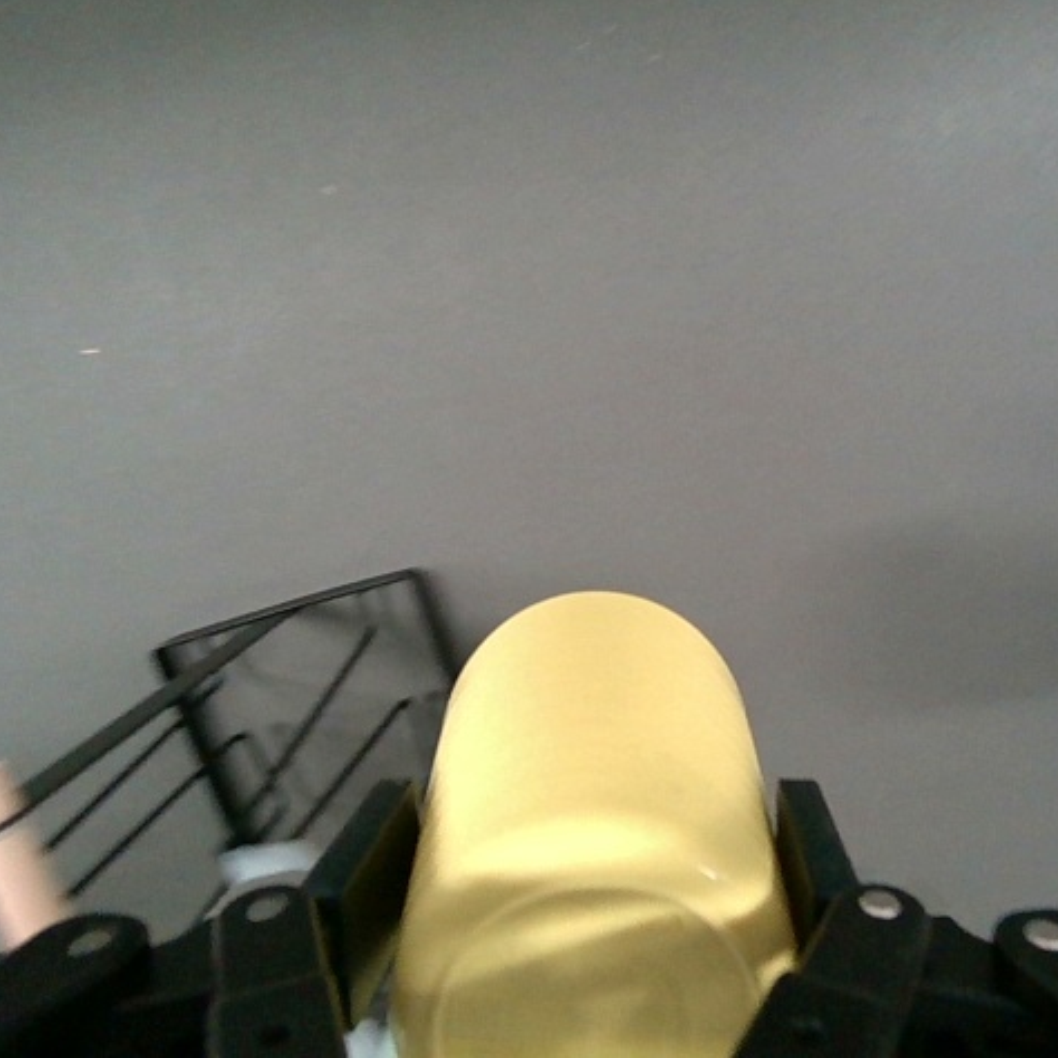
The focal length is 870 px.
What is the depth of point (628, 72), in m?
0.336
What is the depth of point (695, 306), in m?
0.355
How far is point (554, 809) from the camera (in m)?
0.121
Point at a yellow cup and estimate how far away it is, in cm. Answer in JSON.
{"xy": [597, 911], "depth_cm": 11.5}
